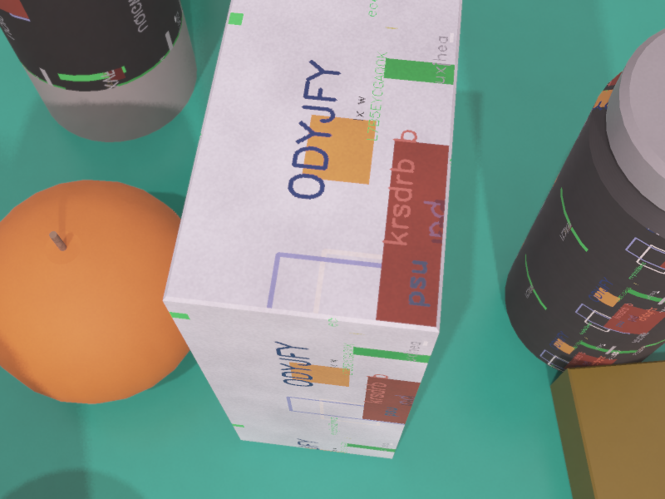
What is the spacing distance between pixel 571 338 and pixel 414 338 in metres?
0.134

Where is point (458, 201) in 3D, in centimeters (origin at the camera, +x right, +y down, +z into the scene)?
(5.7, -2.2, 35.6)

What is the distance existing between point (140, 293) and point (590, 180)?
148 mm

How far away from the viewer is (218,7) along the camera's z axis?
40.4 centimetres

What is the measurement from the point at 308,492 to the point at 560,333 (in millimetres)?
114

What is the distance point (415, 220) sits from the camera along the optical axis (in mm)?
177

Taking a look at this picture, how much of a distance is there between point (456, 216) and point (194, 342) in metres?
0.185

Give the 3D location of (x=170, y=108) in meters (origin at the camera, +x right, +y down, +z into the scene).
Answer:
(-0.076, -0.066, 0.368)

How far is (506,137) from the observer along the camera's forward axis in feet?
1.214

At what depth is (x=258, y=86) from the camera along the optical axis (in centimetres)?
19.3

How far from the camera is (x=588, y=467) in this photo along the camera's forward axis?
0.280m

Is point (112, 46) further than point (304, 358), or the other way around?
point (112, 46)

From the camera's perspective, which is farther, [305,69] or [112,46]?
[112,46]

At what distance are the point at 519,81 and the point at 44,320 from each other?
0.818 ft

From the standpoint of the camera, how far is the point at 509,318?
1.090ft

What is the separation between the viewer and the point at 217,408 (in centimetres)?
31.7

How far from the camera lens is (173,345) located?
27.9cm

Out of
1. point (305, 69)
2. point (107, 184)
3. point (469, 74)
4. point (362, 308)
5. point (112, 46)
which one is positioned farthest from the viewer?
point (469, 74)

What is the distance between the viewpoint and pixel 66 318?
0.257 metres

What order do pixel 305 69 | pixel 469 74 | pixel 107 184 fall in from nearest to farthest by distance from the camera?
pixel 305 69 → pixel 107 184 → pixel 469 74

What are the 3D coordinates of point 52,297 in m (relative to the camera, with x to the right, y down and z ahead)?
(-0.092, 0.016, 0.256)

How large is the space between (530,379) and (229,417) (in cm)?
12.7
